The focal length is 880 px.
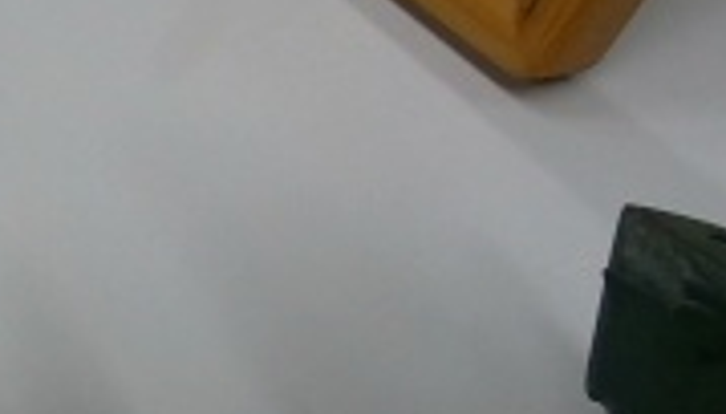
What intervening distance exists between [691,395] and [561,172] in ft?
0.33

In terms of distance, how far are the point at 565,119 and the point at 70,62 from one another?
0.10m

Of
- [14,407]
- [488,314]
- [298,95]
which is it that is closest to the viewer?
[14,407]

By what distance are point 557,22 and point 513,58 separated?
1.2cm

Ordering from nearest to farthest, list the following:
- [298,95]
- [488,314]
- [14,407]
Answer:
[14,407] < [488,314] < [298,95]

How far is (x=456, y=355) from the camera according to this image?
0.509ft

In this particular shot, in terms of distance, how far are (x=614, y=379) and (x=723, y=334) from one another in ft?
0.05

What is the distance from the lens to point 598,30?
18.4 centimetres

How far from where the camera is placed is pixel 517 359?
6.14 inches

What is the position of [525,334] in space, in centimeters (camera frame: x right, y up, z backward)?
(2.6, -2.2, -15.9)

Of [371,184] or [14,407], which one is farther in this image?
[371,184]

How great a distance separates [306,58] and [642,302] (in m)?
0.12

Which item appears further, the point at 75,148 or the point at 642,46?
the point at 642,46

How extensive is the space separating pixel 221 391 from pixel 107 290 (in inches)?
1.13

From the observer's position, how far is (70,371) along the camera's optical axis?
0.469 feet

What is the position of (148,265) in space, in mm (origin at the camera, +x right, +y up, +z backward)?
(-39, -11, -158)

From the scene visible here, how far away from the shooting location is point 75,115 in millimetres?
179

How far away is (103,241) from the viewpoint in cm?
16.0

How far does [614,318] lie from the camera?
3.86 inches

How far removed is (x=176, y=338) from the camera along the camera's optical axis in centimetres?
15.0

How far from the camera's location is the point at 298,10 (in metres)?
0.21

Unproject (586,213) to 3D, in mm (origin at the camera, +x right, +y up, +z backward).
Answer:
(40, -1, -178)

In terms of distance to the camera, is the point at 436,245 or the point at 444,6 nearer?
the point at 436,245
